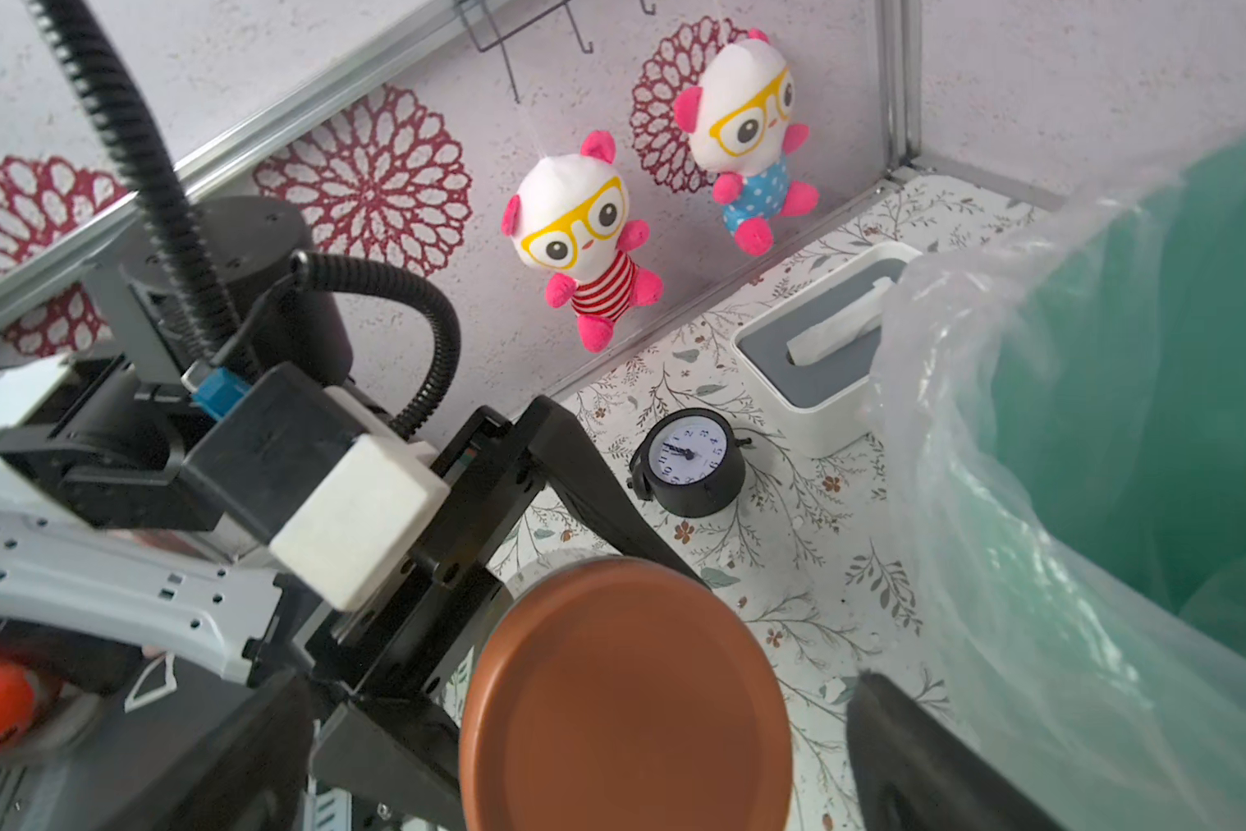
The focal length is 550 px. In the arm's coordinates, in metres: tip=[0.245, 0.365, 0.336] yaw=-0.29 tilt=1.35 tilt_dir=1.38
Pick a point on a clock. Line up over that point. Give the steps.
Clock: pixel (688, 464)
Spot straight below the gripper: (688, 812)
Offset right in the picture ≈ -0.021 m
Offset up in the picture ≈ 0.291 m
Picture right, in the arm's axes = (cos(yaw), sin(yaw)) = (cos(-0.29), sin(-0.29)) = (0.958, -0.286)
Picture up, in the arm's axes = (-sin(yaw), cos(yaw)) = (0.286, 0.958)
Move = offset right × picture right + offset up × picture up = -0.021 × (0.958, -0.286) + 0.291 × (0.286, 0.958) = (0.063, 0.285) m
Target = tip + move = (0.245, 0.365) + (0.063, 0.285) = (0.308, 0.650) m
Distance to move = √(0.063² + 0.285²) = 0.292 m
Already lined up (within 0.02 m)? 0.292 ≥ 0.02, so no
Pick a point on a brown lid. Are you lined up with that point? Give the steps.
Brown lid: pixel (627, 721)
Spot straight below the gripper: (688, 812)
Offset right in the picture ≈ -0.008 m
Offset up in the picture ≈ 0.014 m
Picture right, in the arm's axes = (cos(yaw), sin(yaw)) = (cos(-0.29), sin(-0.29)) = (0.958, -0.286)
Picture up, in the arm's axes = (-sin(yaw), cos(yaw)) = (0.286, 0.958)
Move = offset right × picture right + offset up × picture up = -0.008 × (0.958, -0.286) + 0.014 × (0.286, 0.958) = (-0.004, 0.016) m
Target = tip + move = (0.245, 0.365) + (-0.004, 0.016) = (0.241, 0.381) m
Distance to move = √((-0.004)² + 0.016²) = 0.016 m
Lined up (within 0.02 m)? 0.016 < 0.02, so yes
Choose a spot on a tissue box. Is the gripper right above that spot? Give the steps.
Tissue box: pixel (808, 399)
Spot straight below the gripper: (688, 812)
Offset right in the picture ≈ 0.088 m
Offset up in the picture ≈ 0.297 m
Picture right, in the arm's axes = (cos(yaw), sin(yaw)) = (cos(-0.29), sin(-0.29)) = (0.958, -0.286)
Picture up, in the arm's axes = (-sin(yaw), cos(yaw)) = (0.286, 0.958)
Move = offset right × picture right + offset up × picture up = 0.088 × (0.958, -0.286) + 0.297 × (0.286, 0.958) = (0.169, 0.259) m
Target = tip + move = (0.245, 0.365) + (0.169, 0.259) = (0.414, 0.624) m
Distance to move = √(0.169² + 0.259²) = 0.309 m
Lined up (within 0.02 m)? 0.309 ≥ 0.02, so no
